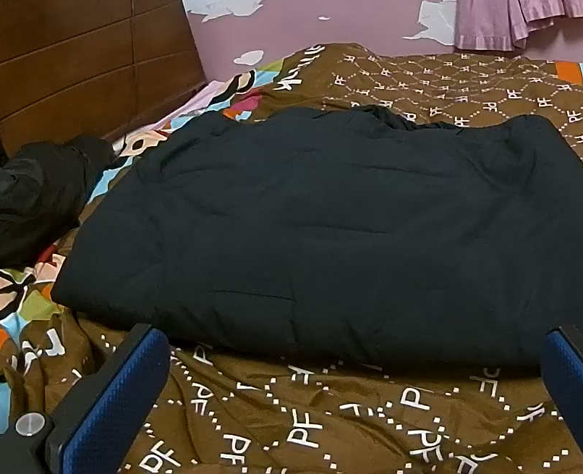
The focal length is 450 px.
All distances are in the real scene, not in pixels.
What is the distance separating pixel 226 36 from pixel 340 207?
1.425 metres

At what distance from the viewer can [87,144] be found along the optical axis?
94.0 centimetres

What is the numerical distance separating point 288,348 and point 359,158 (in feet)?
0.614

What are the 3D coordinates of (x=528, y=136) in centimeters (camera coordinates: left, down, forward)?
(-24.6, -10.4, 41.0)

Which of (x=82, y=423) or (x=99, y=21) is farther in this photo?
(x=99, y=21)

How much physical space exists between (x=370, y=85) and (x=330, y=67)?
13.8 cm

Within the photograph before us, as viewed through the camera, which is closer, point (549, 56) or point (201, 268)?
point (201, 268)

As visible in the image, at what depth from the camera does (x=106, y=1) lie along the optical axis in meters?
1.123

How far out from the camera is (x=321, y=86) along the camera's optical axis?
3.495 ft

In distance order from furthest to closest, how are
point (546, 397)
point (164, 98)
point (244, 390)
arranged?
point (164, 98) → point (244, 390) → point (546, 397)

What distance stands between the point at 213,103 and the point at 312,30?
46.3 cm

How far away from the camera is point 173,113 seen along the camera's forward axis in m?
1.413

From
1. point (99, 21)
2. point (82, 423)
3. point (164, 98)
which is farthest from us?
point (164, 98)

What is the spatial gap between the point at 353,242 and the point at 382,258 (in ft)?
0.087

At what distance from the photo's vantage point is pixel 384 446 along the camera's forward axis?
1.040ft

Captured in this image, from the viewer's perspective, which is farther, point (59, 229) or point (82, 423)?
point (59, 229)

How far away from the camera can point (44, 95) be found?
96.5cm

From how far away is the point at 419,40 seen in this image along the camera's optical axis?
132.7 centimetres

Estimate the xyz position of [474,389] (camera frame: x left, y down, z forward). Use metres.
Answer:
(-0.157, 0.138, 0.353)

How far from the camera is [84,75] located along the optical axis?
1084 millimetres

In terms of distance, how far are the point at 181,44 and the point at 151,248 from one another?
4.322 ft

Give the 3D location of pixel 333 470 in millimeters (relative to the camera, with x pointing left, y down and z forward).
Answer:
(-27, 178, 304)

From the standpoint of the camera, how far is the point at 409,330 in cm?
31.7
